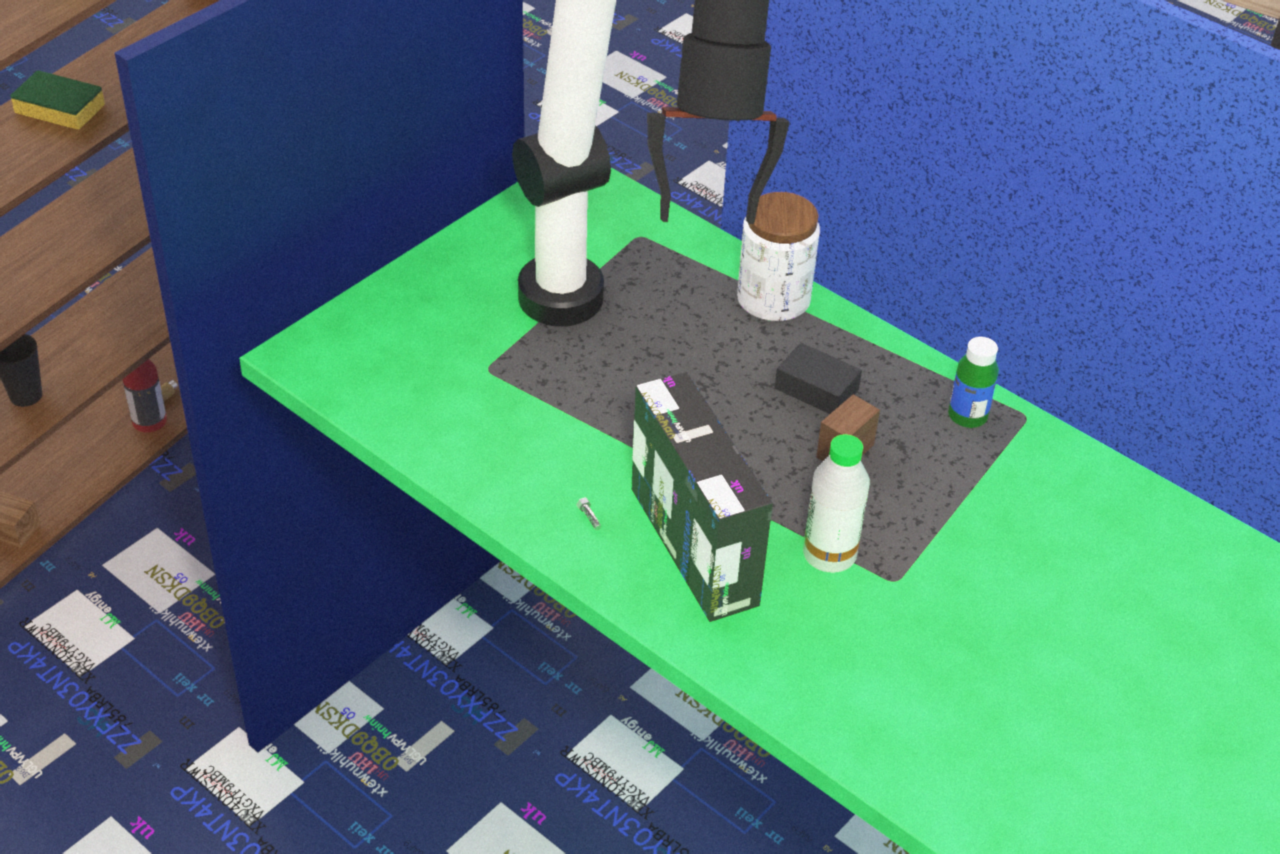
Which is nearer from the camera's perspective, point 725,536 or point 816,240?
point 725,536

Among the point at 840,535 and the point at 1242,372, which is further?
the point at 1242,372

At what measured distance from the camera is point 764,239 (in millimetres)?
2005

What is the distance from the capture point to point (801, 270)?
2.032m

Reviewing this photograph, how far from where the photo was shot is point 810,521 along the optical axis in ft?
5.885

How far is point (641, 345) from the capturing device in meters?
2.046

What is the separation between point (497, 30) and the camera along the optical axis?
2232mm

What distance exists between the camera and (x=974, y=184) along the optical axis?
7.700 ft

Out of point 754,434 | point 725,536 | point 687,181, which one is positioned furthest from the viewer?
point 687,181

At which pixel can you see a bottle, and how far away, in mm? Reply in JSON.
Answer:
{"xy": [837, 507], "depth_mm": 1754}

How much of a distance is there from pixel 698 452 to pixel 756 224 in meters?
0.377

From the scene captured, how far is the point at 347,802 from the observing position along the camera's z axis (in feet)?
8.423

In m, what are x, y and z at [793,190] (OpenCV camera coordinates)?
(0.214, -0.329, 2.578)

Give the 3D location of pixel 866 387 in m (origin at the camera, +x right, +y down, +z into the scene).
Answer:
(0.246, -0.043, 2.010)

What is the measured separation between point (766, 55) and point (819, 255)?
0.996 meters

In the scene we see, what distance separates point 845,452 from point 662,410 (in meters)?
0.178

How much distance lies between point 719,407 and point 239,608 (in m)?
0.788

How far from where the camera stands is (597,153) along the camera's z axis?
1937 mm
